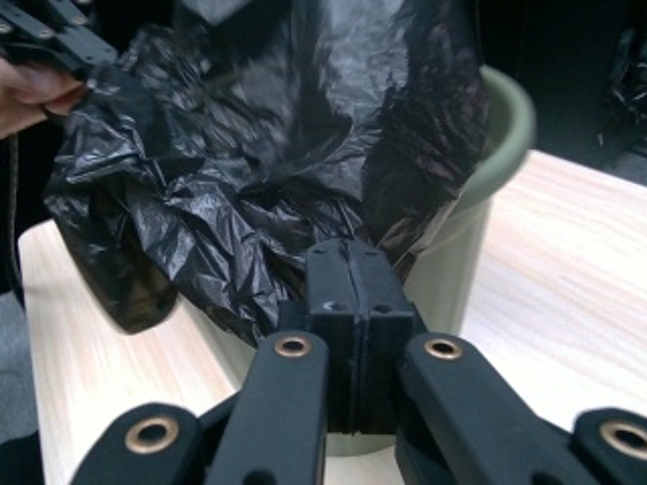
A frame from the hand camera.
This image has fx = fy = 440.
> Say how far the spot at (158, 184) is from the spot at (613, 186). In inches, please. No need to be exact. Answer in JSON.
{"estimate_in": 19}
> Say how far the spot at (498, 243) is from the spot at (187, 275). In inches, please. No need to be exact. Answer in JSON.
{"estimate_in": 14}
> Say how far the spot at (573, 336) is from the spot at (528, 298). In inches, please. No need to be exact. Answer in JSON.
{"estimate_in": 2}
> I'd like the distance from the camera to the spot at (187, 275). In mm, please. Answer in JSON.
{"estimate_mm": 138}
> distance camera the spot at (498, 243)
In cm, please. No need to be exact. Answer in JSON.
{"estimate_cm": 43}
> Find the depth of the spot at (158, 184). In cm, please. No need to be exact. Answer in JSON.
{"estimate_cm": 16}
